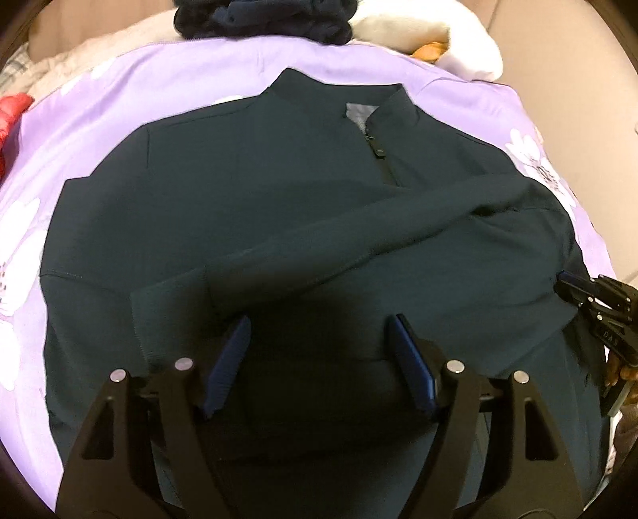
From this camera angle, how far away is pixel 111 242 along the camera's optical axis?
0.348 ft

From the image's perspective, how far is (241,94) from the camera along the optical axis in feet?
0.838

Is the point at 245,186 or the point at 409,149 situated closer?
the point at 245,186

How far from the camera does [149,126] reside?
0.168 metres

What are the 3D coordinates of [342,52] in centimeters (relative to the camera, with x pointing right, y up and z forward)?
(4.0, 33.0, 29.9)

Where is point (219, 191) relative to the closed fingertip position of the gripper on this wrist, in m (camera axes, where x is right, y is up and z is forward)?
(-0.062, 0.075, 0.013)

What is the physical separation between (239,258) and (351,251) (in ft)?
0.174

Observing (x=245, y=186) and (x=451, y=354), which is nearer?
(x=451, y=354)

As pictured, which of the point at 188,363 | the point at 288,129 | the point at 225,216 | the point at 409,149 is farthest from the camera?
the point at 409,149

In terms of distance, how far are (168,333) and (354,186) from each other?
0.148 metres

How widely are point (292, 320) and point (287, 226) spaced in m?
0.055

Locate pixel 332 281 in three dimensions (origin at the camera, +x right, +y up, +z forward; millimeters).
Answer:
(7, -13, 121)

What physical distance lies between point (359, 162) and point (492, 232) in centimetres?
12.2

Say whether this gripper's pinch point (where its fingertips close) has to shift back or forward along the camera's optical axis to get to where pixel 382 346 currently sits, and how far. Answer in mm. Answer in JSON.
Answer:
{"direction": "back", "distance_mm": 21}

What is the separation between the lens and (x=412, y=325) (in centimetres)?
11.8

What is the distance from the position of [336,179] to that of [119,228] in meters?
0.150

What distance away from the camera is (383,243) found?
124mm

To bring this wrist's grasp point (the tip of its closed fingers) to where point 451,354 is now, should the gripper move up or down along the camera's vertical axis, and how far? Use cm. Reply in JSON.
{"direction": "down", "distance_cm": 2.0}

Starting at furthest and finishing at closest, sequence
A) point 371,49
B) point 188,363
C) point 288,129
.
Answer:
point 371,49, point 288,129, point 188,363

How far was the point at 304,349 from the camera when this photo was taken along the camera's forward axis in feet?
0.341

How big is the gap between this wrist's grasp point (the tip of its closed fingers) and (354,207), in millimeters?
75

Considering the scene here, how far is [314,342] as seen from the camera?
0.349ft

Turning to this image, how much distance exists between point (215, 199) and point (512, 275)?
218 mm

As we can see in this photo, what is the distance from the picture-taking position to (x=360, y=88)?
0.853ft

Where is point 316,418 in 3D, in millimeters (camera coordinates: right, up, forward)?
(0, -70, 88)

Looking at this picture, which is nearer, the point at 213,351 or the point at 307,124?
the point at 213,351

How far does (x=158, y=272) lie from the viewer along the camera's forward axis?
0.354 feet
